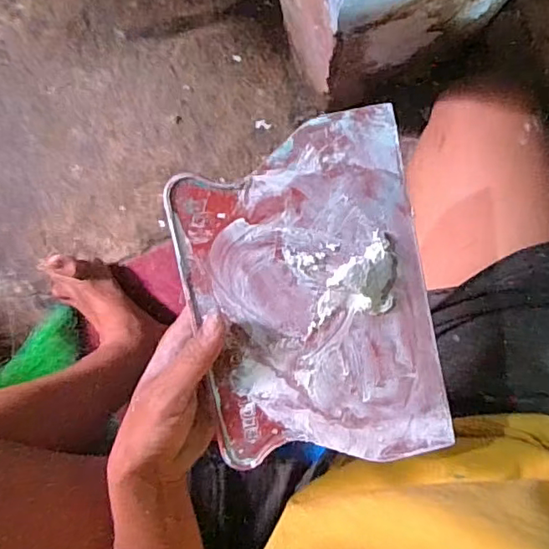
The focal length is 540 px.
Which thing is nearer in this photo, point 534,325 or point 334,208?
point 334,208

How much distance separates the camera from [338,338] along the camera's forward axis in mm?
331

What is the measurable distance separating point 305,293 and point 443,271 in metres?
0.200

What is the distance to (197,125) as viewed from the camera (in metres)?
0.722

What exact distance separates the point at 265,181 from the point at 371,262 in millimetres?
78

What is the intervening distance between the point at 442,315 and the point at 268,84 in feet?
1.334

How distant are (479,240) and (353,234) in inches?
7.47

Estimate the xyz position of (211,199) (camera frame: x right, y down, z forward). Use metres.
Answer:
(-0.037, -0.044, 0.316)

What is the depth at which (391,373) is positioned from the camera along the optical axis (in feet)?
1.103

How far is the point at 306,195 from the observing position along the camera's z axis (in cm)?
32.1

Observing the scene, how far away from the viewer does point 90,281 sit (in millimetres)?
680

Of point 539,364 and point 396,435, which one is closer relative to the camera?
point 396,435

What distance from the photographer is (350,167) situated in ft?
1.061

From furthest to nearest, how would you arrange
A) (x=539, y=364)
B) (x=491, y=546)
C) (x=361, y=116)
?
(x=539, y=364) → (x=361, y=116) → (x=491, y=546)

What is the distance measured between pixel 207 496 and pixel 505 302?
0.291 meters

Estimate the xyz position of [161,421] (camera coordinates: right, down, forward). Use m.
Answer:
(-0.065, 0.084, 0.308)

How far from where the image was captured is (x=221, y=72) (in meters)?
0.725

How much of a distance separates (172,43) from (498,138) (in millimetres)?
466

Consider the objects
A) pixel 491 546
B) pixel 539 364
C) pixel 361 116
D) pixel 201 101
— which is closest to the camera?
pixel 491 546

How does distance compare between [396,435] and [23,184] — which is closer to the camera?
[396,435]

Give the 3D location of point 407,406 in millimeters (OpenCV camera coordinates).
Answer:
(83, 82, 339)

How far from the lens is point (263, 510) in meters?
0.448

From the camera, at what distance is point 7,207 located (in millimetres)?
745
